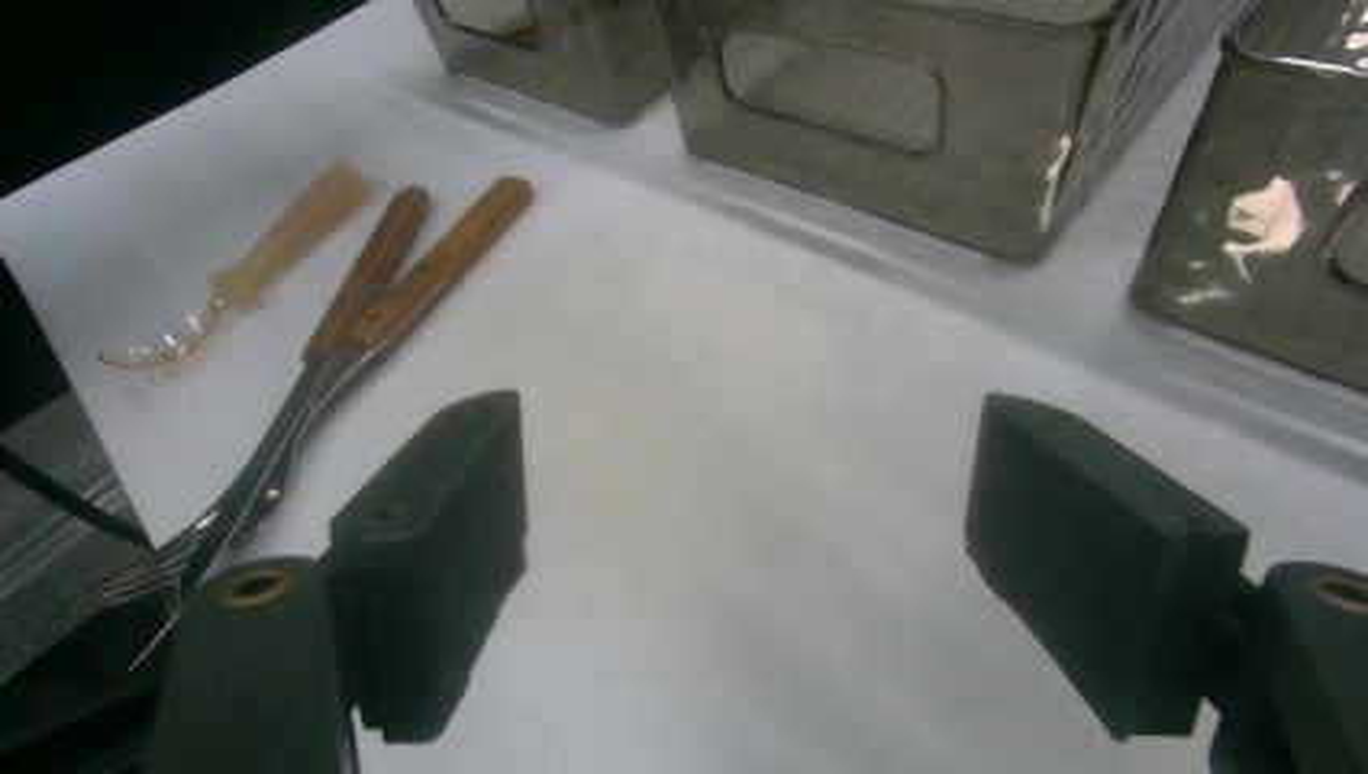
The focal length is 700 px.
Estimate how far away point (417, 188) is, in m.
0.303
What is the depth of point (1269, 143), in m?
0.148
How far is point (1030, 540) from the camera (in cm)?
8.6
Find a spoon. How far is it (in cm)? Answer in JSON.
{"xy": [330, 201], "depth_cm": 31.4}
